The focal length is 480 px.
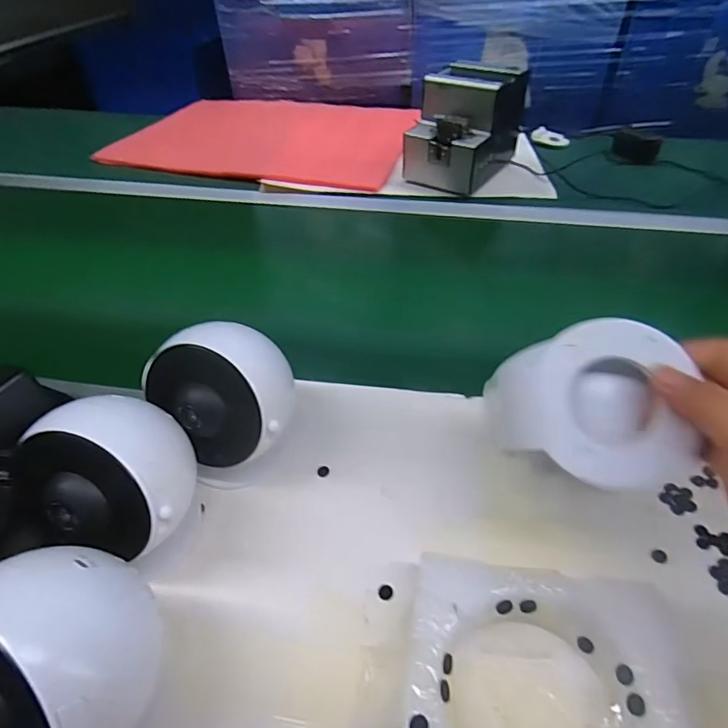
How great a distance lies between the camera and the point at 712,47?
0.941 m

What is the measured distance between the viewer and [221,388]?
33.2cm

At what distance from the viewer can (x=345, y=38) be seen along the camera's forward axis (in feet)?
3.276

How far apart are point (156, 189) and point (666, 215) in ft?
2.855

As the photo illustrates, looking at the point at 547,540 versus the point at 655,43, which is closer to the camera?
the point at 547,540

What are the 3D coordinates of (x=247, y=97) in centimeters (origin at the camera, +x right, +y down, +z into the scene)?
(-27.0, -61.9, 110.7)

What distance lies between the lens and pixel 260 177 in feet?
2.604

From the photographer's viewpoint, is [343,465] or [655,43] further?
[655,43]

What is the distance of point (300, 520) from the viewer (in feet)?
1.222

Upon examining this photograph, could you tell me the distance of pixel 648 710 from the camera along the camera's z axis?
25.2 centimetres

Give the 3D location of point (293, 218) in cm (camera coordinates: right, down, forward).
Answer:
(-18.9, -39.1, 127.8)

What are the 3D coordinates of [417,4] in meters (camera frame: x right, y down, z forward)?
(0.106, -0.713, 0.946)

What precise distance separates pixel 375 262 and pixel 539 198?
0.569 metres

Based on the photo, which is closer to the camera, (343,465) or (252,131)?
(343,465)

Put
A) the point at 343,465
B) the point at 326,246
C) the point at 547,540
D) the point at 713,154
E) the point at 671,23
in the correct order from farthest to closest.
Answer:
the point at 326,246 > the point at 671,23 > the point at 713,154 > the point at 343,465 > the point at 547,540

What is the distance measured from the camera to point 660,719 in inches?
9.72

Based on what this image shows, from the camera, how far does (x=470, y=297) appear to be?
48.74 inches

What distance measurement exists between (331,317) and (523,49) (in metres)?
0.789

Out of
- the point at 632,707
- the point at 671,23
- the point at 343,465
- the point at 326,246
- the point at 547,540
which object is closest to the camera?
the point at 632,707

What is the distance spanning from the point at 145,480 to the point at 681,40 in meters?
1.232

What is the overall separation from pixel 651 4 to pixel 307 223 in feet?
2.791

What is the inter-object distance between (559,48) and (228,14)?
68.7 centimetres

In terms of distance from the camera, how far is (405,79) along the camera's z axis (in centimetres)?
104.8
